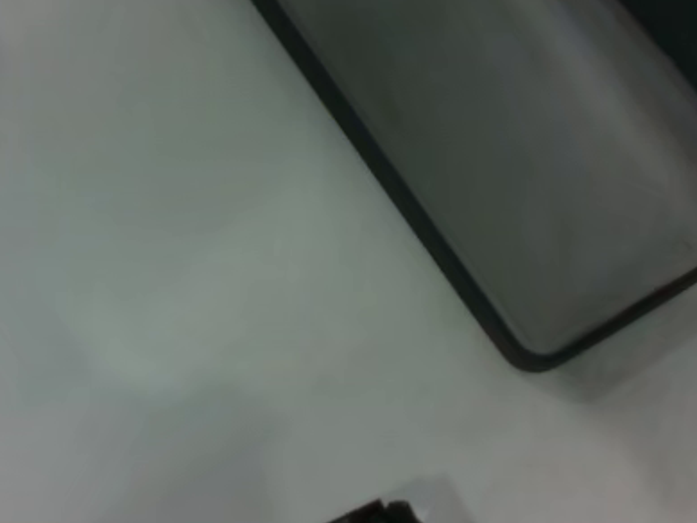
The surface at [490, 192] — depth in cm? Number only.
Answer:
28.1
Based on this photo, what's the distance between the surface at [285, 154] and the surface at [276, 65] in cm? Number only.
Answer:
2.6
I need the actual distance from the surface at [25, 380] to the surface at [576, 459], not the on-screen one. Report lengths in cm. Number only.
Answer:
13.5
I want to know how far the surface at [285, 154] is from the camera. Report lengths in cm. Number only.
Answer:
28.4
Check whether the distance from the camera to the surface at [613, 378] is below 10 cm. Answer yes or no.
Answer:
No
